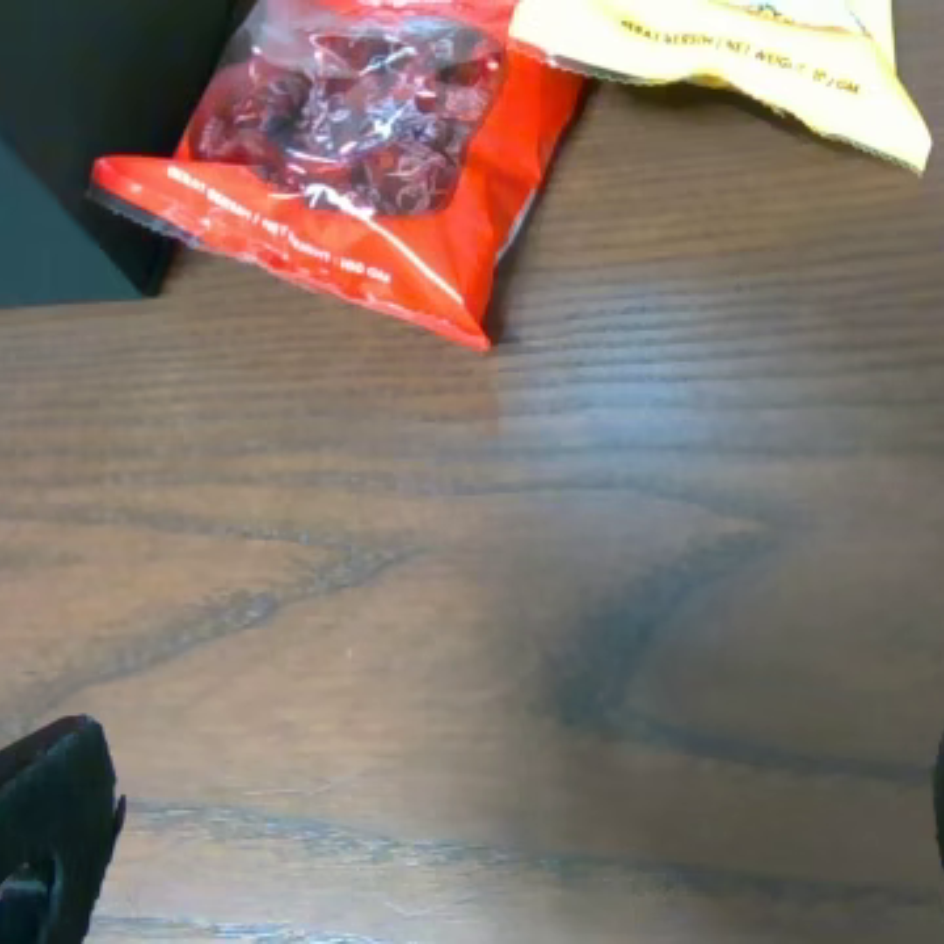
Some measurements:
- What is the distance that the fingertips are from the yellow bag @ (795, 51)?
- Approximately 192 millimetres.
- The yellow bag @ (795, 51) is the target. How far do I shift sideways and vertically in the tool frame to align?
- Right 69 millimetres / up 78 millimetres.
